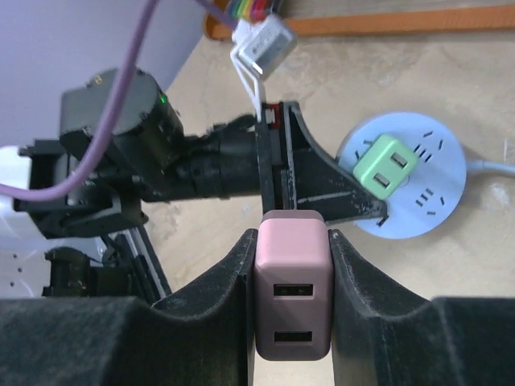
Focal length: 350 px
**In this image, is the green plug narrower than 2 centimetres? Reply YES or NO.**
NO

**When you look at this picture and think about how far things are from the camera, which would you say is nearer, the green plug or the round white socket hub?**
The green plug is nearer.

